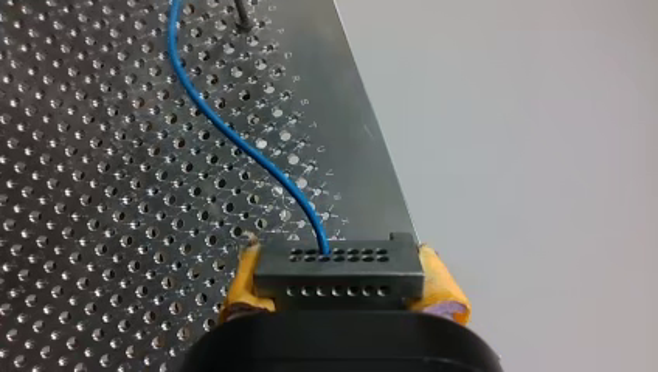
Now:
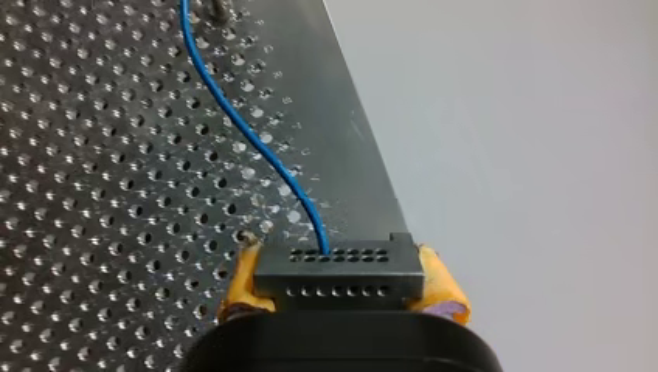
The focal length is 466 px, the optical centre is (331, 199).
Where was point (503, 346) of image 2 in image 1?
[496, 327]
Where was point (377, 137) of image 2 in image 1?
[386, 137]
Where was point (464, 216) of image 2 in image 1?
[463, 210]
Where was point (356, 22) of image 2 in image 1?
[368, 33]
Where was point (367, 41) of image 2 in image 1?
[378, 50]
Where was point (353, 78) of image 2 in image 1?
[365, 83]
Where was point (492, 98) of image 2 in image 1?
[491, 103]
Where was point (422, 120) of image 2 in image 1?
[427, 122]
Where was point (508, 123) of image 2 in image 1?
[504, 126]
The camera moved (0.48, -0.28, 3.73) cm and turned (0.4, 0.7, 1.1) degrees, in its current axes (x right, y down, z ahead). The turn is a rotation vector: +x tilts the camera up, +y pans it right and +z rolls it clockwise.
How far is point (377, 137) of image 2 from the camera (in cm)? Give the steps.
In image 1: (386, 137)
Lens distortion: small
With the camera's turn undone = (386, 137) rotated by (-0.4, -0.7, -1.1) degrees = (379, 139)
Disparity in x = 379 - 377 = 2 px, too small to triangulate
Depth by eye ≈ 33.6 cm
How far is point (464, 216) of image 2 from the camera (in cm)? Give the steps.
In image 1: (463, 210)
Lens distortion: small
With the camera's turn undone = (463, 210) rotated by (-0.4, -0.7, -1.1) degrees = (457, 211)
Disparity in x = 457 - 464 = -7 px, too small to triangulate
Depth by eye ≈ 33.6 cm
